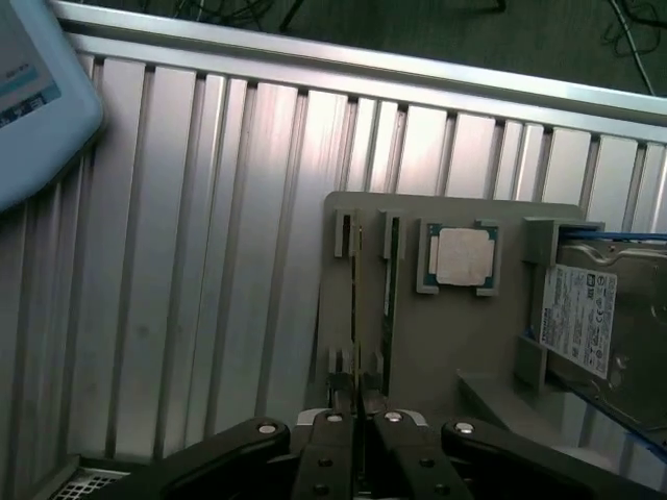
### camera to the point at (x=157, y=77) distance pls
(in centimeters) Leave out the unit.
31.8

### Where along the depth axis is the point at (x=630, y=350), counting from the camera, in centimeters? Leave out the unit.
21.9

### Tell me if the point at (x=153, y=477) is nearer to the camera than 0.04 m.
No.

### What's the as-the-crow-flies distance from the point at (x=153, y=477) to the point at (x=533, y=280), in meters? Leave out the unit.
0.317

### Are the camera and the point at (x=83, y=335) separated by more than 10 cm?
Yes.

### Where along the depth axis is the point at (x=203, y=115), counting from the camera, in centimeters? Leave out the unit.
32.1

